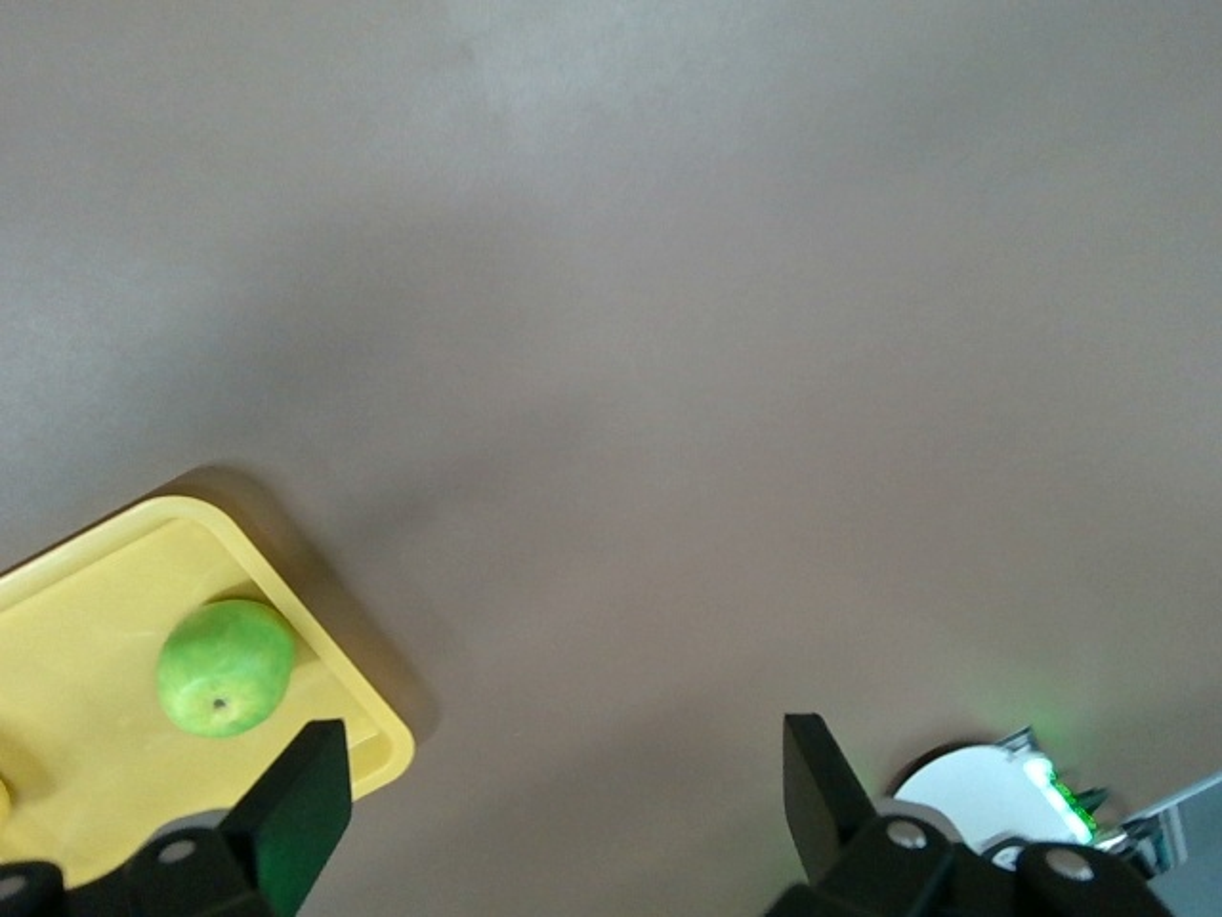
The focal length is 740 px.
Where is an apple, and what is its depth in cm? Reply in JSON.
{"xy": [226, 658], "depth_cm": 43.7}
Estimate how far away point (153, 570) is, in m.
0.471
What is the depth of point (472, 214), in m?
0.429
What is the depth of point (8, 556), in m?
0.454
